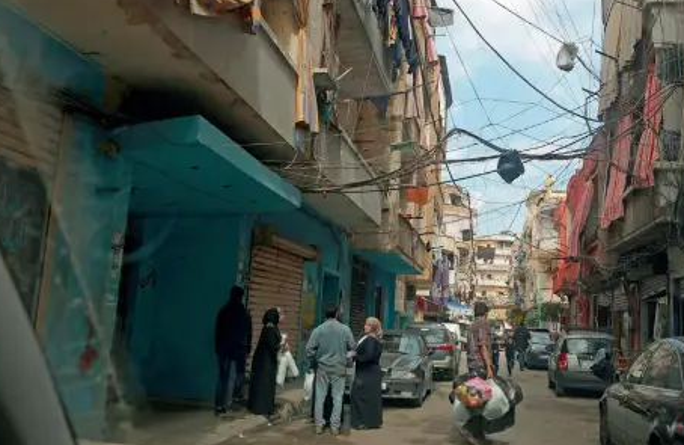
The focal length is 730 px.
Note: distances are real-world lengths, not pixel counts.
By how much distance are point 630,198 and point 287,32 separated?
11105 mm

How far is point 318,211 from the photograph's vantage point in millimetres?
16130

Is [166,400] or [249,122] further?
[166,400]

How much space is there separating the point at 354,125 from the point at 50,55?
1255 centimetres

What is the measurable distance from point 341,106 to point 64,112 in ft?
35.2

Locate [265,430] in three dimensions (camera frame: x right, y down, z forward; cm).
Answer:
(-102, 278, 980)

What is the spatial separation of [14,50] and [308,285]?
441 inches

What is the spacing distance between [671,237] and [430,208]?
15.7m

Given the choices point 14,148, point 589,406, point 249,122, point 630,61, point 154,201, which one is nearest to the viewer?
point 14,148

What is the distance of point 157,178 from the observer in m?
9.43

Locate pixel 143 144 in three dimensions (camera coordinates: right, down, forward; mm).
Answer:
(-2113, -836, 7837)

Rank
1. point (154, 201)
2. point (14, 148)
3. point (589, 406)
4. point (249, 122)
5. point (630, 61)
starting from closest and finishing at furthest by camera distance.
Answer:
point (14, 148), point (249, 122), point (154, 201), point (589, 406), point (630, 61)

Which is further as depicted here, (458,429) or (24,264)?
(458,429)

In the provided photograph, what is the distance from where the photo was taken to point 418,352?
14444 millimetres

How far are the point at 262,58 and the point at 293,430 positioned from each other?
193 inches

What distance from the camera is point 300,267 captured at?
54.1 feet

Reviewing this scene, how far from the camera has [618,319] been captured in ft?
96.8

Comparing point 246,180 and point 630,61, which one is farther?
point 630,61

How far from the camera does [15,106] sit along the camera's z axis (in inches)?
257

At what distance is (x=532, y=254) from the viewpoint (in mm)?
57974

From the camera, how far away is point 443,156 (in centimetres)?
1288

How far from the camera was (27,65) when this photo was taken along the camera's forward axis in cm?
651

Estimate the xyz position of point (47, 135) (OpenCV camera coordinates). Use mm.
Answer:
(-2829, -840, 7066)
